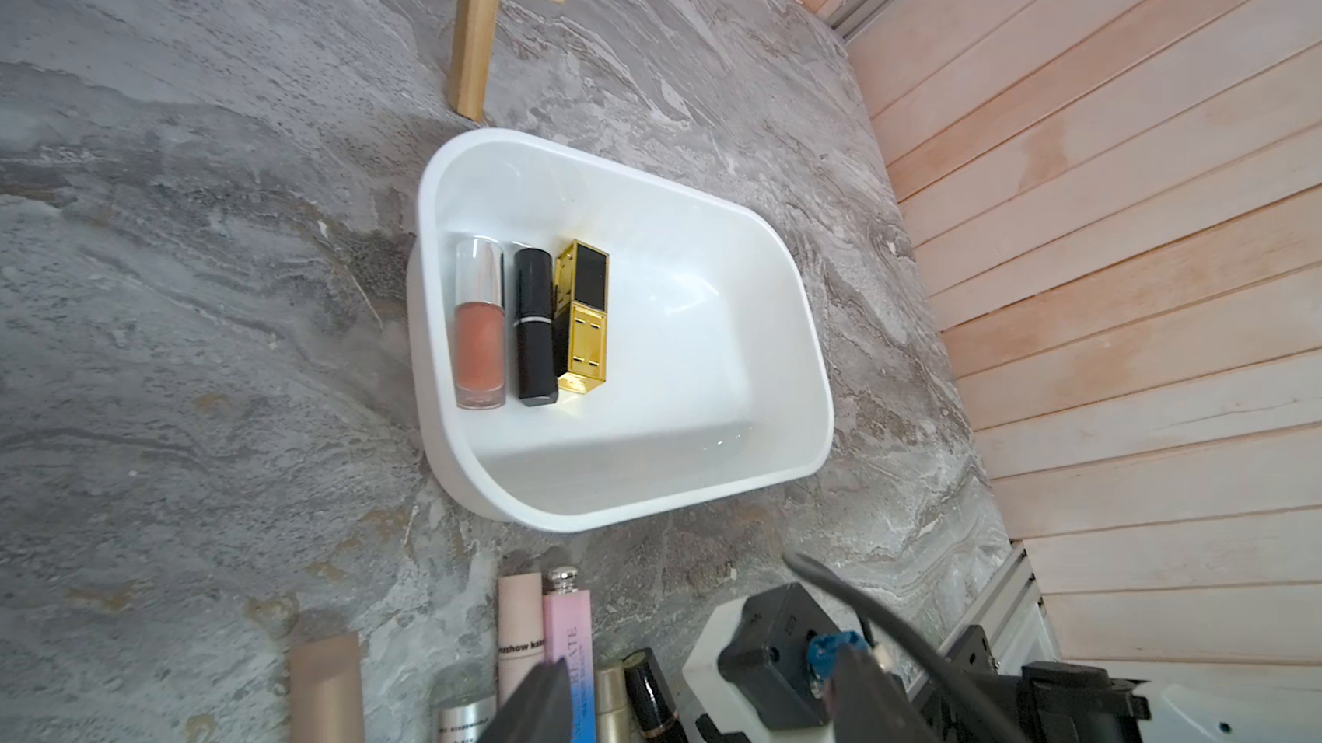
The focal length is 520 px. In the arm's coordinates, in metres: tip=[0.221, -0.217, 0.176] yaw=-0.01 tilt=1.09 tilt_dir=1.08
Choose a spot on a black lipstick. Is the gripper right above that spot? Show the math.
Black lipstick: at (533, 322)
Spot straight below the gripper: (429, 655)
Error right in the image ~ 0.014 m
Error up in the image ~ 0.138 m
Image right, in the arm's axes = (cos(yaw), sin(yaw)) = (cos(-0.01), sin(-0.01)) = (1.000, -0.010)
Image up, in the arm's axes = (-sin(yaw), cos(yaw)) = (0.010, 1.000)
Move = error right * image right + error up * image up = 0.014 * (1.000, -0.010) + 0.138 * (0.010, 1.000) = (0.015, 0.138) m
New position = tip + move = (0.221, -0.217) + (0.015, 0.138) = (0.236, -0.079) m
Distance to move = sqrt(0.015**2 + 0.138**2) = 0.139 m
Lined up (within 0.02 m)? 0.139 >= 0.02, so no
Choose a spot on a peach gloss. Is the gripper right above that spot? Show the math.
Peach gloss: at (478, 322)
Spot straight below the gripper: (429, 655)
Error right in the image ~ -0.012 m, after correcting for the viewing angle (in raw pixels, the point is right of the landing spot)
Error up in the image ~ 0.128 m
Image right, in the arm's axes = (cos(yaw), sin(yaw)) = (cos(-0.01), sin(-0.01)) = (1.000, -0.010)
Image up, in the arm's axes = (-sin(yaw), cos(yaw)) = (0.010, 1.000)
Move = error right * image right + error up * image up = -0.012 * (1.000, -0.010) + 0.128 * (0.010, 1.000) = (-0.011, 0.128) m
New position = tip + move = (0.221, -0.217) + (-0.011, 0.128) = (0.210, -0.089) m
Distance to move = sqrt((-0.011)**2 + 0.128**2) = 0.128 m
Lined up (within 0.02 m)? 0.128 >= 0.02, so no
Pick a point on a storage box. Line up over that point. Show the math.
Storage box: at (805, 357)
Spot straight below the gripper: (429, 655)
Error right in the image ~ 0.184 m
Error up in the image ~ 0.164 m
Image right, in the arm's axes = (cos(yaw), sin(yaw)) = (cos(-0.01), sin(-0.01)) = (1.000, -0.010)
Image up, in the arm's axes = (-sin(yaw), cos(yaw)) = (0.010, 1.000)
Move = error right * image right + error up * image up = 0.184 * (1.000, -0.010) + 0.164 * (0.010, 1.000) = (0.186, 0.162) m
New position = tip + move = (0.221, -0.217) + (0.186, 0.162) = (0.407, -0.055) m
Distance to move = sqrt(0.186**2 + 0.162**2) = 0.247 m
Lined up before moving (within 0.02 m)? 0.247 >= 0.02, so no
